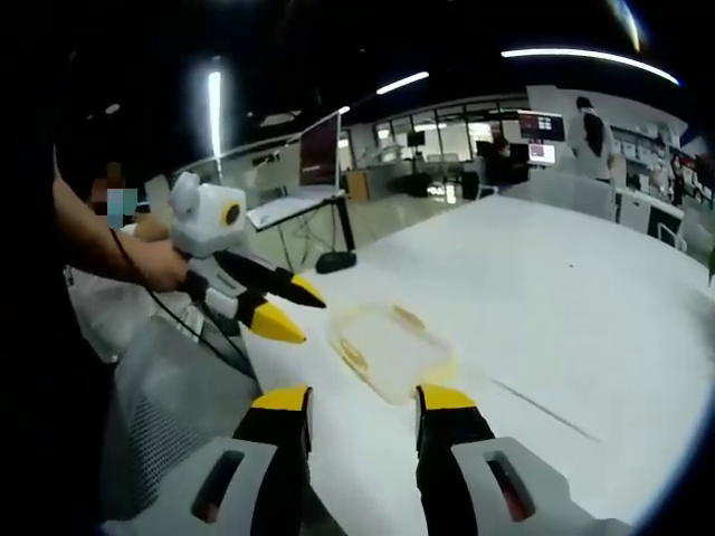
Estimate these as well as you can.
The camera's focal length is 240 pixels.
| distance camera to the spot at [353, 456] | 18.6 cm |
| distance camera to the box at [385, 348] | 31.5 cm |
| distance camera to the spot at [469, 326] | 31.6 cm |
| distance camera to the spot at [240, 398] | 24.1 cm |
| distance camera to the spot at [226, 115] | 332.9 cm |
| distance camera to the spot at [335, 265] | 55.4 cm |
